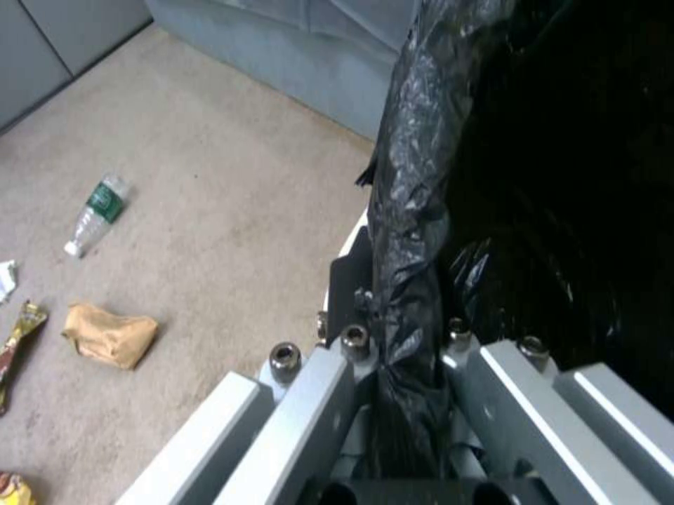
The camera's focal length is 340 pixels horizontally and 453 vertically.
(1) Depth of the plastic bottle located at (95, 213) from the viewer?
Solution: 79.5 cm
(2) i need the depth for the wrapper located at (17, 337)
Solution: 67.0 cm
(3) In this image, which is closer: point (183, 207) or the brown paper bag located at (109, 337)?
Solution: The brown paper bag located at (109, 337)
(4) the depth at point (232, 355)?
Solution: 55.3 cm
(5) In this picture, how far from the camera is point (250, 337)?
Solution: 56.1 cm
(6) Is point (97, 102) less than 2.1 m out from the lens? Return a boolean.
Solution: True
